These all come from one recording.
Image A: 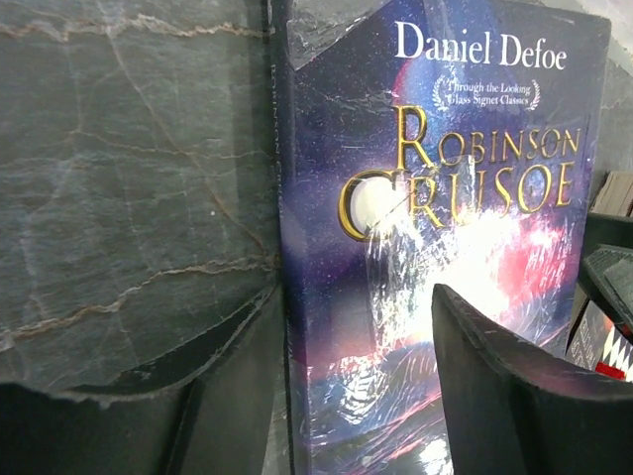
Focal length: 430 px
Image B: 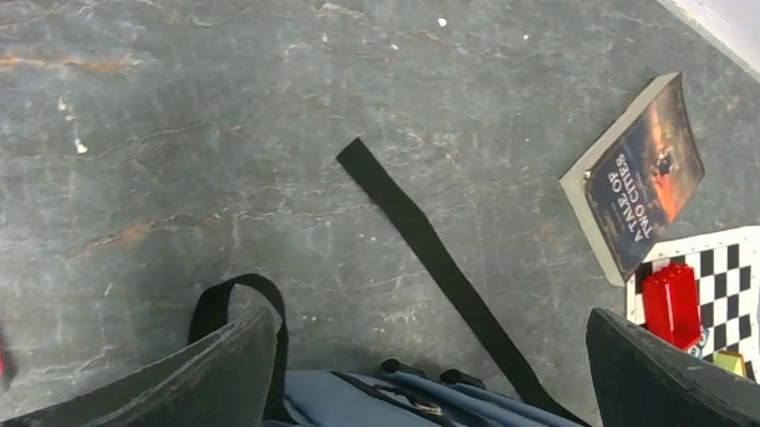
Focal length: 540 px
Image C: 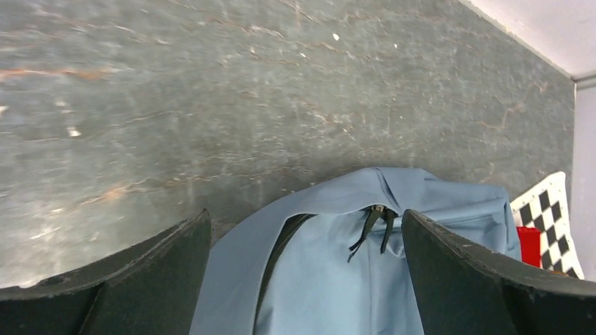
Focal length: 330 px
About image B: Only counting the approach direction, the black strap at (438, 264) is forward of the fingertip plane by 208 millimetres.
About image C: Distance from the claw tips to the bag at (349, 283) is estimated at 173 millimetres.
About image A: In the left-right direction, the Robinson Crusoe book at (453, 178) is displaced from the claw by 35 millimetres to the right.
